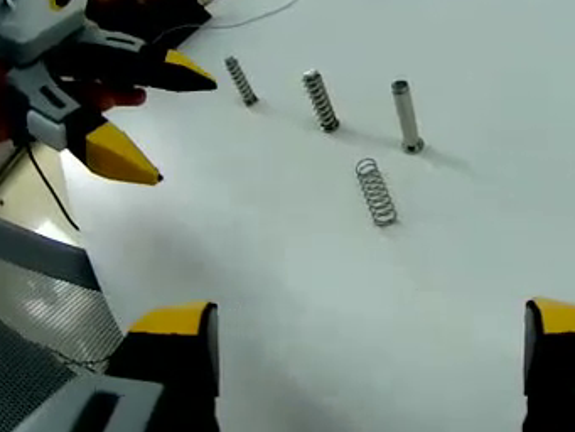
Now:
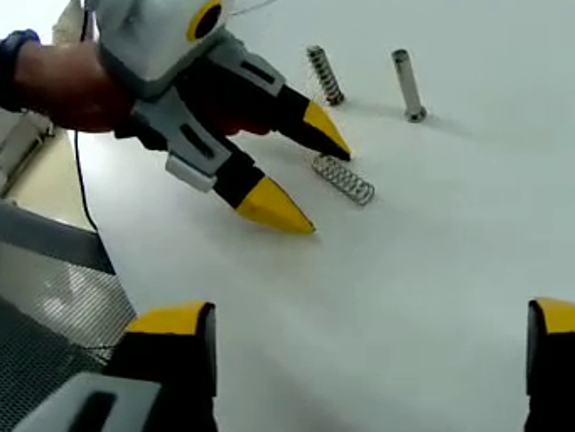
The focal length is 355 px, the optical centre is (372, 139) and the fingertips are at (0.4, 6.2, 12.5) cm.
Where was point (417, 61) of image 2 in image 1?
[416, 92]
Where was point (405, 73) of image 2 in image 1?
[404, 104]
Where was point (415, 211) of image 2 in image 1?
[412, 238]
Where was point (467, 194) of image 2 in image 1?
[465, 228]
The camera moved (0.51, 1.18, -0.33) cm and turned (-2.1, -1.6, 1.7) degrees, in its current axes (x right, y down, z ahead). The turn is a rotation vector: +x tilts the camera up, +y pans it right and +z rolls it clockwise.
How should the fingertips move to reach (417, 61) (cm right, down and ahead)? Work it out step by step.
Same point in image 1: (416, 92)
Lens distortion: too large to triangulate
Estimated depth ≈ 32.6 cm
Right of the camera ≈ 4.2 cm
Down from the camera ≈ -7.3 cm
From the fingertips = (right, down, depth) - fingertips = (4.2, -7.3, 32.6) - (0.4, 6.2, 12.5) = (3.8, -13.5, 20.1) cm
Would closing now pinch that exact spot? no
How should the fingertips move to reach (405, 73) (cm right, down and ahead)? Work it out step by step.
Same point in image 1: (404, 104)
Lens distortion: small
With the camera's turn undone = (404, 104) rotated by (2.1, 1.6, -1.7) degrees = (413, 90)
Disparity in y = 90 - 73 = 17 px
Pixels from centre = 90 - 139 = -49 px
Depth = (focal length × move down - pixels from centre × move ahead) / disparity = (355 × 1.18 - (-49) × (-0.33)) / 17 = (418.9 - 16.17) / 17 = 402.73 / 17 = 23.7 cm
Right of the camera = (x - centre x) × depth / focal length = (405 - 372) × 23.7 / 355 = 2.2 cm
Down from the camera = (y - centre y) × depth / focal length = (73 - 139) × 23.7 / 355 = -4.4 cm
From the fingertips = (right, down, depth) - fingertips = (2.2, -4.4, 23.7) - (0.4, 6.2, 12.5) = (1.8, -10.6, 11.2) cm
Would closing now pinch that exact spot? no
